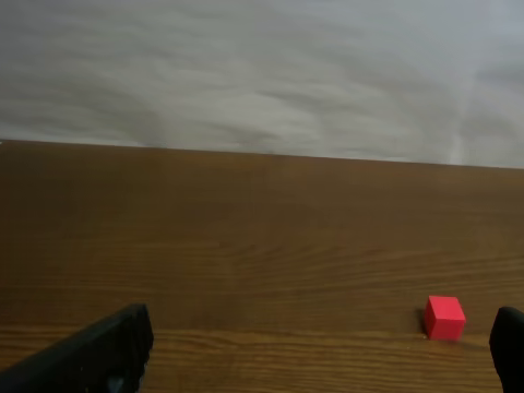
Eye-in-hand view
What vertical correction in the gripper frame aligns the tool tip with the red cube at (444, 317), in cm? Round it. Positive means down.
15
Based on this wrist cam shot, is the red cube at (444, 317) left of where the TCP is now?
nope
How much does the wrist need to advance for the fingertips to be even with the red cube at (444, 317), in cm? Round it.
16
